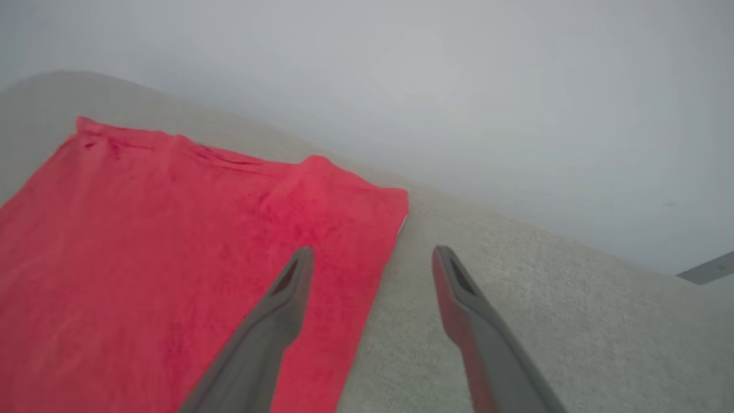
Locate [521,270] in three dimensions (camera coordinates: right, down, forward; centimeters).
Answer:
(12.1, 5.0, 23.1)

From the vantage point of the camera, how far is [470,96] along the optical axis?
1.059 feet

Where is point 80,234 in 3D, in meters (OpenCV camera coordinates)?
(-0.237, 0.023, 0.237)

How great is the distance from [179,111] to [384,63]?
0.797 ft

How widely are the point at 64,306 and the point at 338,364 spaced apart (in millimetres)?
202

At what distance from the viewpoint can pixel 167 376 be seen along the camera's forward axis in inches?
7.16

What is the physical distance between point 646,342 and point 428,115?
0.292m

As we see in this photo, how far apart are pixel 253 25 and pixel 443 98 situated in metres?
0.250

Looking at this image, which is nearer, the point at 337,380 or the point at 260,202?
the point at 337,380

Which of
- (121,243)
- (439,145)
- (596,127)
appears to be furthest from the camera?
(439,145)

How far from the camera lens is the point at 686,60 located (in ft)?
0.716

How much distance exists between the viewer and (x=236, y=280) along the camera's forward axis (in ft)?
0.715

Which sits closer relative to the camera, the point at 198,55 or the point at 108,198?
the point at 108,198

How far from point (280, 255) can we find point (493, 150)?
286mm

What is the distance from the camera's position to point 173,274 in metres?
0.219

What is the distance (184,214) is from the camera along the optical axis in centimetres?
24.9

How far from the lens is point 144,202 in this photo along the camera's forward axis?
0.254 m

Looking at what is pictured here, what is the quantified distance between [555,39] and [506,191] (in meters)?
0.208

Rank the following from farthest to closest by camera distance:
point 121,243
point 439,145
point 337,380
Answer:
point 439,145, point 121,243, point 337,380

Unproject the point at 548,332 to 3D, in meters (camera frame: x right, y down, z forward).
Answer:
(0.126, 0.088, 0.203)

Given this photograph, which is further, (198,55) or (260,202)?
(198,55)

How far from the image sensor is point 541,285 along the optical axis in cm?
22.4

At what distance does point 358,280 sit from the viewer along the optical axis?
0.219 meters
